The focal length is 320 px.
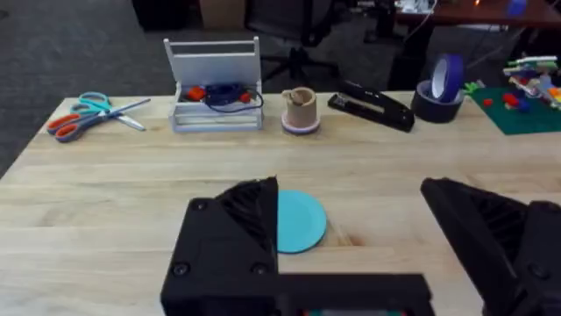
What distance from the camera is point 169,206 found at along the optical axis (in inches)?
20.74

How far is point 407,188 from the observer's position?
0.547 m

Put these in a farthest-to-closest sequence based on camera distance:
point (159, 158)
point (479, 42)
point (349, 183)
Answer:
1. point (479, 42)
2. point (159, 158)
3. point (349, 183)

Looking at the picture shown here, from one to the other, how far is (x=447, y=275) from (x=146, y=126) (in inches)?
23.91

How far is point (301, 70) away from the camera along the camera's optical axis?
7.518 ft

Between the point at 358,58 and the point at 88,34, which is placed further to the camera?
the point at 88,34

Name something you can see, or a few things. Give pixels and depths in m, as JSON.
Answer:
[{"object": "plate", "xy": [302, 222], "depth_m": 0.496}]

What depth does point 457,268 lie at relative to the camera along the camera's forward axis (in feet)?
1.462

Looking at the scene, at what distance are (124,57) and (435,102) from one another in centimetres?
281.0

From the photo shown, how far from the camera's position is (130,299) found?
42.2 cm

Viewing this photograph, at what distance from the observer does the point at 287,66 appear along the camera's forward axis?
230.9 centimetres

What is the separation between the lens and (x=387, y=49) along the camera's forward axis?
109.07 inches

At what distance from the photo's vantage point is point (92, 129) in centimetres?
67.0

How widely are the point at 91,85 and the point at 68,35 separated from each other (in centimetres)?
110.7

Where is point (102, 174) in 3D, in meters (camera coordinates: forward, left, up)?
(0.580, 0.318, -0.023)

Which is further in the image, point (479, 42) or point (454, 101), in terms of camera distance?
point (479, 42)

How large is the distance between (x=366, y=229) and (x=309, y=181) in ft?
0.419

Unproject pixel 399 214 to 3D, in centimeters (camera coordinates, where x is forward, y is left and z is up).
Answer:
(51.0, -19.4, -8.5)
